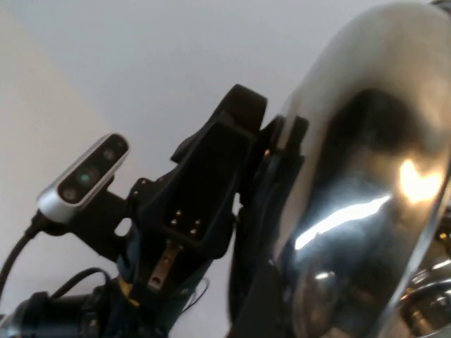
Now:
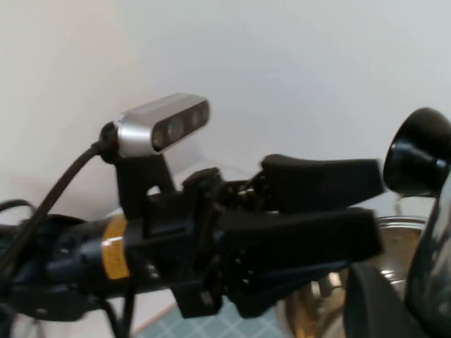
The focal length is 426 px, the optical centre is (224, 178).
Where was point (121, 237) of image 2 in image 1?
moved
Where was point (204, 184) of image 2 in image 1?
moved
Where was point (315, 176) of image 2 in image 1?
moved
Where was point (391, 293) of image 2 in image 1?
on the gripper
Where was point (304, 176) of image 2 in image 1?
moved
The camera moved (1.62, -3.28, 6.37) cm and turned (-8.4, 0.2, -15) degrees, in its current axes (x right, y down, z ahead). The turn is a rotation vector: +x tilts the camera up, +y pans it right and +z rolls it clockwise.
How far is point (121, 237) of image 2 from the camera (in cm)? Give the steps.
In image 1: it moved, so can't triangulate
Depth ≈ 23.6 cm
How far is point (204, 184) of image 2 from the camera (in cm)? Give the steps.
In image 1: it moved, so can't triangulate
Depth ≈ 23.3 cm
